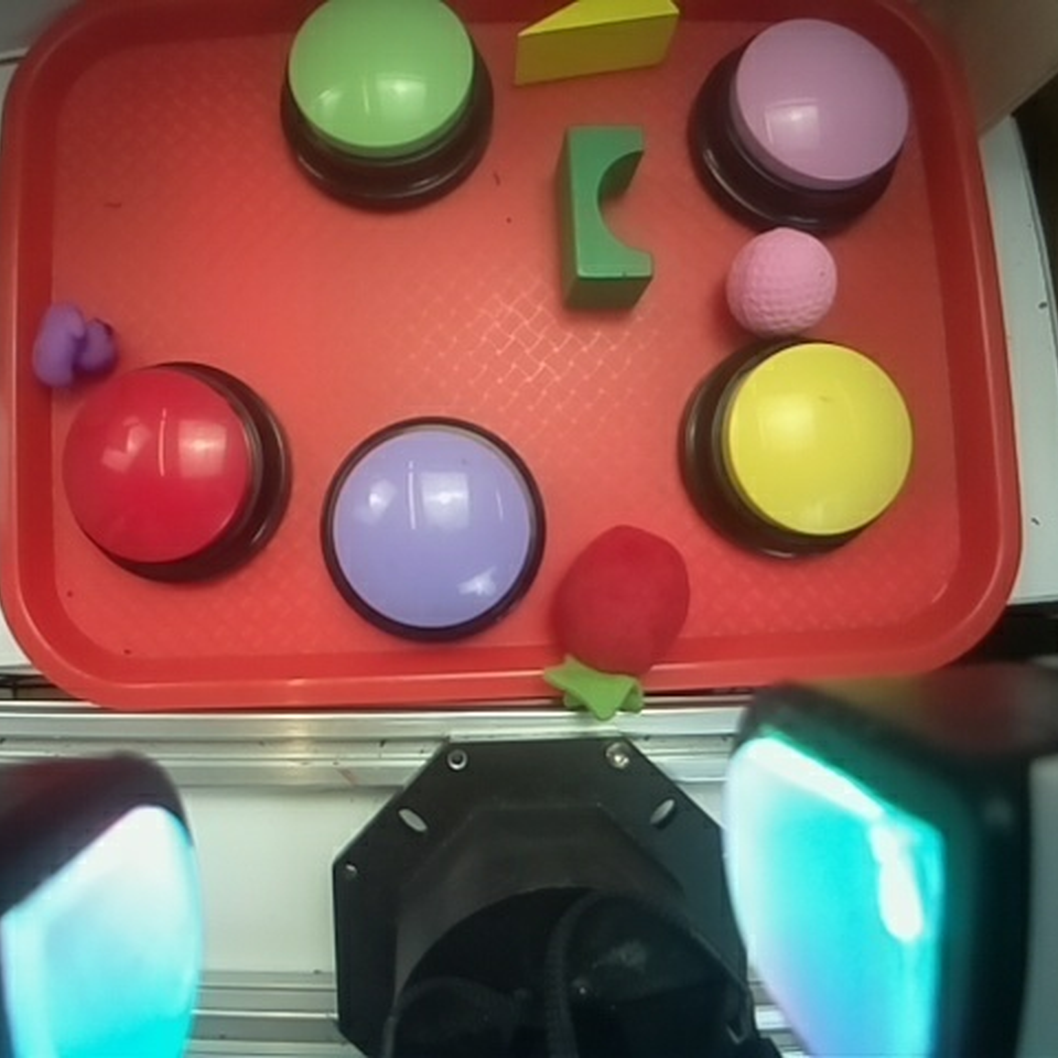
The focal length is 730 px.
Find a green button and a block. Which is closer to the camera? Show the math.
Green button: at (382, 76), depth ≈ 26.8 cm
Block: at (605, 214), depth ≈ 29.8 cm
Compare the depths: 26.8 < 29.8
Answer: green button
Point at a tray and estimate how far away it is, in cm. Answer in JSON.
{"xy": [247, 285], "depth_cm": 29.7}
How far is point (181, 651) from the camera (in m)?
0.29
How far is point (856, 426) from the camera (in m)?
0.26
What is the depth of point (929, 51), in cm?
29.3
